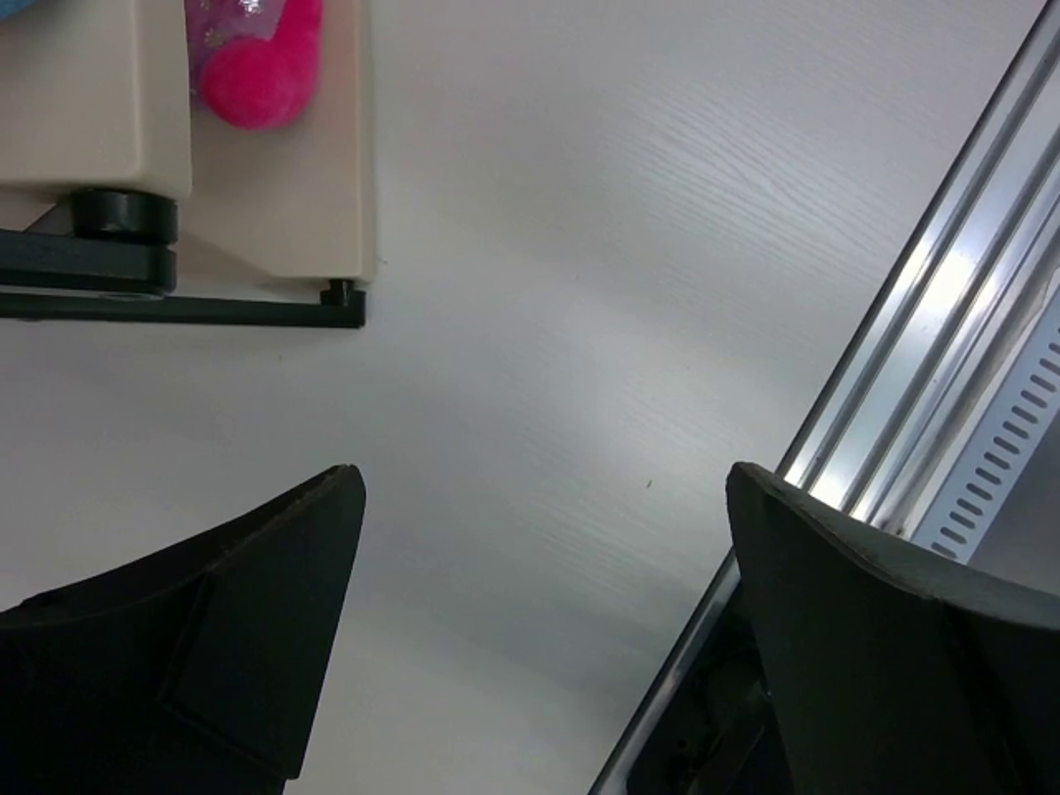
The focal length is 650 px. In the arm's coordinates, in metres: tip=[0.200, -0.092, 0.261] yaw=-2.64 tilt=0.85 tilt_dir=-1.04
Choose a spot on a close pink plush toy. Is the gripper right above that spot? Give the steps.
Close pink plush toy: pixel (252, 48)
Going straight down, the gripper lands at: (558, 420)
Offset right in the image ≈ -0.142 m
Offset up in the image ≈ 0.179 m
Image right, in the arm's axes = (cos(yaw), sin(yaw)) = (cos(-2.64), sin(-2.64)) = (-0.877, -0.481)
Image up, in the arm's axes = (-sin(yaw), cos(yaw)) = (0.481, -0.877)
Move = offset right × image right + offset up × image up = -0.142 × (-0.877, -0.481) + 0.179 × (0.481, -0.877) = (0.211, -0.089) m
New position = tip + move = (0.200, -0.092) + (0.211, -0.089) = (0.411, -0.181) m
Length of the move = √(0.211² + (-0.089)²) = 0.229 m
Lined up (within 0.02 m)? 0.229 ≥ 0.02, so no
